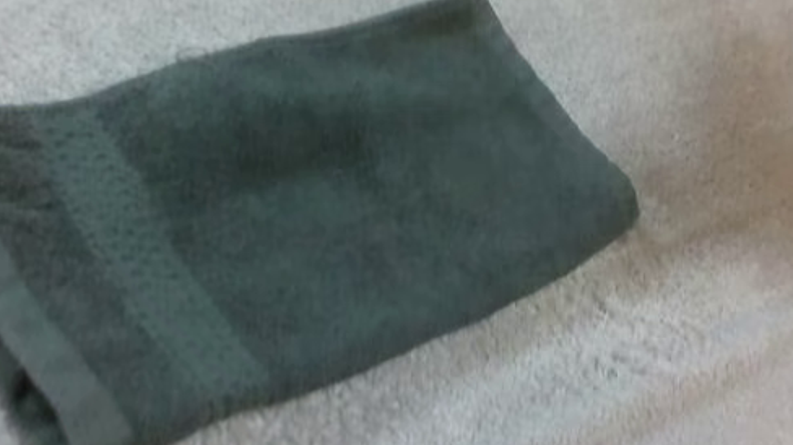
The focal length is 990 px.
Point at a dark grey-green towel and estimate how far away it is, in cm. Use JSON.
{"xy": [187, 244], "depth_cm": 34.4}
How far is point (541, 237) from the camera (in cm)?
43.1
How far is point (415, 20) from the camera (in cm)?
44.2
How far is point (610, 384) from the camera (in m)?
0.426
